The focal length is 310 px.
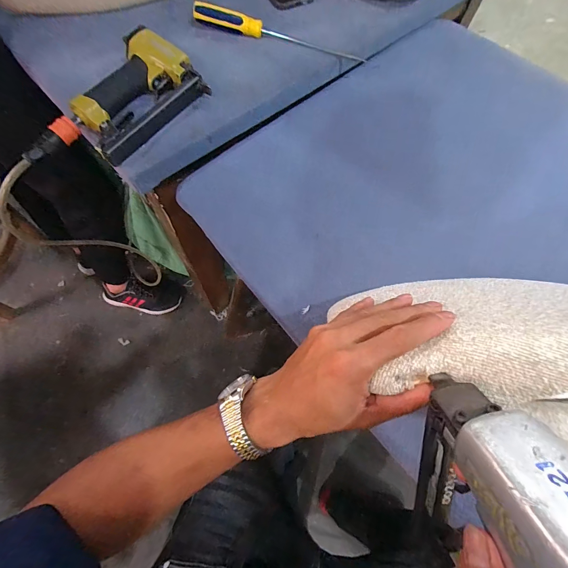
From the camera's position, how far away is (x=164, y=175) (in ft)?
1.445

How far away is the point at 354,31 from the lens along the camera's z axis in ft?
1.848

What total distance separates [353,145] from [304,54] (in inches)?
7.21

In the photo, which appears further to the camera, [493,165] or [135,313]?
[135,313]

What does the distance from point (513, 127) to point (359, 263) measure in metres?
0.394

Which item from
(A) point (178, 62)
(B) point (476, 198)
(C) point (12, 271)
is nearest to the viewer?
(A) point (178, 62)

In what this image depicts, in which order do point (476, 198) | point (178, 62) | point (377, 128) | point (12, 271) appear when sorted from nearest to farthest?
1. point (178, 62)
2. point (476, 198)
3. point (377, 128)
4. point (12, 271)

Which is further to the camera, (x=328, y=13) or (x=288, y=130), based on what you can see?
(x=328, y=13)

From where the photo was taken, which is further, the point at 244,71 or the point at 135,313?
the point at 135,313

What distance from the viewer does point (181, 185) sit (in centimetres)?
45.1

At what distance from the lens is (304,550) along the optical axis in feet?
1.503

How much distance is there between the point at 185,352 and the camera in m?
1.098

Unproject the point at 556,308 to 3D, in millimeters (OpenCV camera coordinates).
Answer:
(225, 20, 256)

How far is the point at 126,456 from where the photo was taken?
0.260 m

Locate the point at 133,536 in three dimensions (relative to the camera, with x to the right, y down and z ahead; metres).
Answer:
(-0.128, 0.215, 0.263)

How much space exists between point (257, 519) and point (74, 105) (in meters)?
0.630

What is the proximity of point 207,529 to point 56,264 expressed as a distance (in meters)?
1.109

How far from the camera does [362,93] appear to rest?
547 mm

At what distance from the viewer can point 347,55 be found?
554mm

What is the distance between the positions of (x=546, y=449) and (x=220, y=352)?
1.001 m

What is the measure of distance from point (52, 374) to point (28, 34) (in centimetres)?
104.9

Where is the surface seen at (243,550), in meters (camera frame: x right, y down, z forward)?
(-0.057, 0.376, 0.436)

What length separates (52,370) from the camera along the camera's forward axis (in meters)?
1.115
